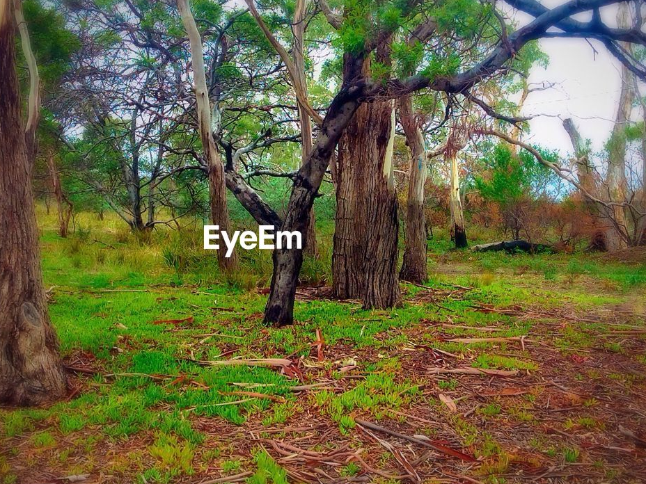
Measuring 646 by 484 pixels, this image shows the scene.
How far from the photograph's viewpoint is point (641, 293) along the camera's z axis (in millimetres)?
9784

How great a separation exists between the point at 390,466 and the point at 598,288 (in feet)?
29.8

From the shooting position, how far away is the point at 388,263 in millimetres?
7479

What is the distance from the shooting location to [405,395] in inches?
168

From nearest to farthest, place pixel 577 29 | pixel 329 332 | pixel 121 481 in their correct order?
pixel 121 481 < pixel 577 29 < pixel 329 332

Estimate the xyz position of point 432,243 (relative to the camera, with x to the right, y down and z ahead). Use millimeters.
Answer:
(4522, 40, 21934)

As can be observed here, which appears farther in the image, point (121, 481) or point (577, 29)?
point (577, 29)

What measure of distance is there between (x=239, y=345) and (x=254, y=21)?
10284mm

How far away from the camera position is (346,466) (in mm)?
3178

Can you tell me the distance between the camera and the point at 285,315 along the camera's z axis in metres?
6.47

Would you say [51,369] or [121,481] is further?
[51,369]

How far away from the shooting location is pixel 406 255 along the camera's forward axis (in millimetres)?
10598

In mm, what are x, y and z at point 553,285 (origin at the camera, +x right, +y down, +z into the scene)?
(4885, 920, 11306)

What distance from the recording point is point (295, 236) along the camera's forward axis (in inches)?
247

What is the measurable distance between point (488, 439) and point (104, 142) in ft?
47.5

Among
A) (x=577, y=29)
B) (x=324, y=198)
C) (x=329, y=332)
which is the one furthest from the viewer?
(x=324, y=198)

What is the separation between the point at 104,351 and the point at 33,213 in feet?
5.47

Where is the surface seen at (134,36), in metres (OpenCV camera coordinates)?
(-4.79, -5.24, 13.32)

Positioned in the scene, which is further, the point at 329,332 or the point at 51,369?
the point at 329,332

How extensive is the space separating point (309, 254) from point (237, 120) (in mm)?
6694

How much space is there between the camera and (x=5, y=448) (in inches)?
126

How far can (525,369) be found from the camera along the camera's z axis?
4.87 metres

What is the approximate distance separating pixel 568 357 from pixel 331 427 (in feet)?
9.36
